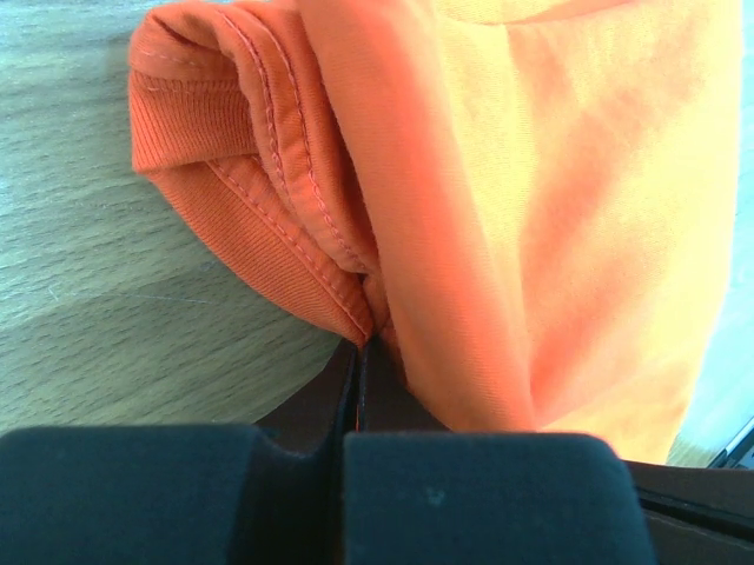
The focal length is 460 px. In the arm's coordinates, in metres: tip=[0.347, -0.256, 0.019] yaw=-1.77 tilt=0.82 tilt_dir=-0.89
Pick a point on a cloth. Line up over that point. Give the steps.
Cloth: at (488, 185)
Going straight down, the gripper lands at: (360, 346)
Gap right in the picture ≈ 0.034 m
Gap up in the picture ≈ 0.050 m
Picture right, in the arm's axes = (cos(yaw), sin(yaw)) = (cos(-1.77), sin(-1.77)) = (-0.198, -0.980)
Picture up, in the arm's axes = (-sin(yaw), cos(yaw)) = (0.980, -0.198)
Move = gap right · picture right + gap up · picture up = 0.034 · (-0.198, -0.980) + 0.050 · (0.980, -0.198) = (0.042, -0.043) m
New position = tip + move = (0.347, -0.256) + (0.042, -0.043) = (0.389, -0.299) m
Length of the move = √(0.042² + (-0.043)²) = 0.060 m
Lined up before moving (within 0.02 m)? 0.060 ≥ 0.02, so no
